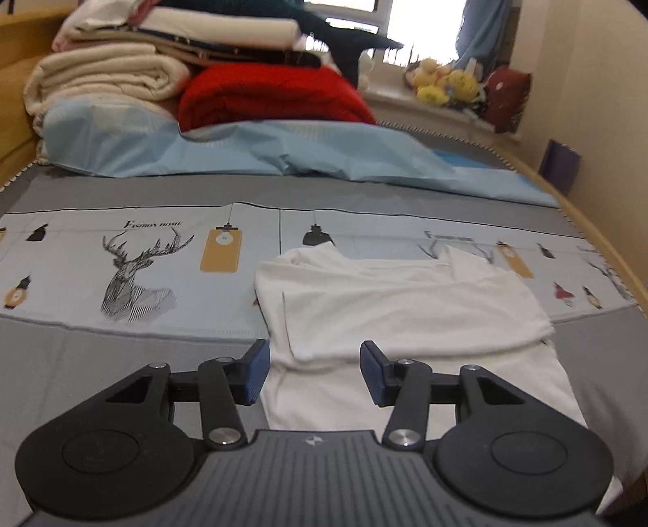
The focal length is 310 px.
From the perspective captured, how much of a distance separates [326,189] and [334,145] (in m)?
0.146

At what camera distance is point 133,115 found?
0.625 metres

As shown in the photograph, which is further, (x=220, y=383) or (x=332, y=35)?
(x=332, y=35)

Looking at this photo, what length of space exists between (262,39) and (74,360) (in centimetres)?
86.9

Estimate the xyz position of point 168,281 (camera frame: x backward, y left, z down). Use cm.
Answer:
(-41.7, 23.3, 2.6)

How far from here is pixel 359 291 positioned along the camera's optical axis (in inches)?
17.49

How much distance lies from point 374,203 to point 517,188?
667mm

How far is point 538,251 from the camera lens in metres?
0.654

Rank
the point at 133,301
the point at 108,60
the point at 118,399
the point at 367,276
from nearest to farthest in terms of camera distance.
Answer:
the point at 118,399, the point at 133,301, the point at 367,276, the point at 108,60

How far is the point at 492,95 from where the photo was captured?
4.178 feet

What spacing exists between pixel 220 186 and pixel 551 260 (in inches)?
33.29

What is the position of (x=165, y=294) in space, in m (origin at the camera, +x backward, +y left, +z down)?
(-0.397, 0.227, 0.043)

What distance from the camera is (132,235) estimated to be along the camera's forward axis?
48.6 centimetres

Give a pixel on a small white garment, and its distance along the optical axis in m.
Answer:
(398, 310), 0.430 m

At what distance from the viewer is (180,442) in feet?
0.172

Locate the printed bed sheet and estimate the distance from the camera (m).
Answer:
(140, 261), 0.437 m

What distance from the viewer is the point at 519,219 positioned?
0.776 m

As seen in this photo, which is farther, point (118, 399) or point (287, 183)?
point (287, 183)

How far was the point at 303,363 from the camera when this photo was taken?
0.343 meters

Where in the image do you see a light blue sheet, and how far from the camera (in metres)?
[250,150], 0.743 metres
